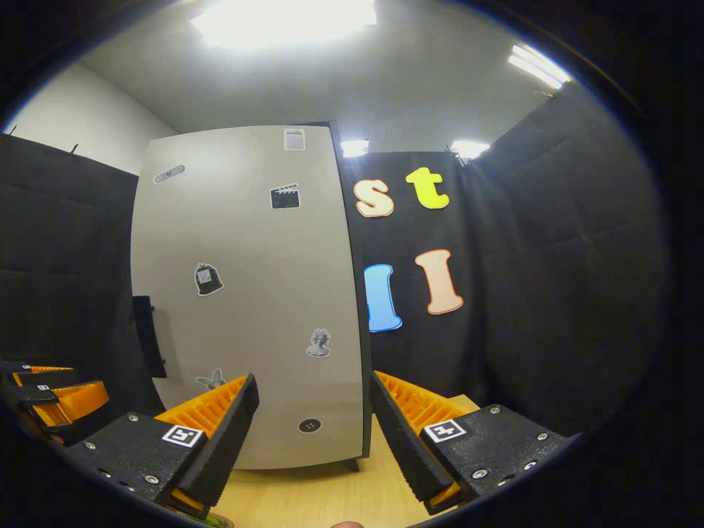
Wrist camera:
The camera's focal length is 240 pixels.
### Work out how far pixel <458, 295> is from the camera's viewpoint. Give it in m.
Somewhere near 0.811m.

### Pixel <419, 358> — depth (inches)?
Estimated at 30.0in.

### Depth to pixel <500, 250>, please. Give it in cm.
I'd say 76.2cm.

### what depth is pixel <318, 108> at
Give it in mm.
It's roughly 1717mm from the lens.

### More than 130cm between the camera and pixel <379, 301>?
no

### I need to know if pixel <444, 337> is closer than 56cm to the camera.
no

